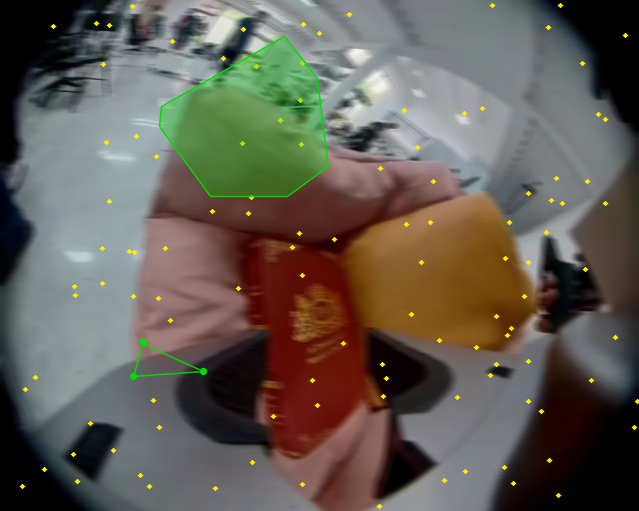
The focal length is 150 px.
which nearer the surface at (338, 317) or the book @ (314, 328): the book @ (314, 328)
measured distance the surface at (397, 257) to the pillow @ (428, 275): 3 inches
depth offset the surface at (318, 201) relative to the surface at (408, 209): -4 inches
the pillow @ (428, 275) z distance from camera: 10 inches
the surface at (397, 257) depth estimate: 10 inches
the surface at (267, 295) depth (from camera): 7 inches
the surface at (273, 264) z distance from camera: 7 inches
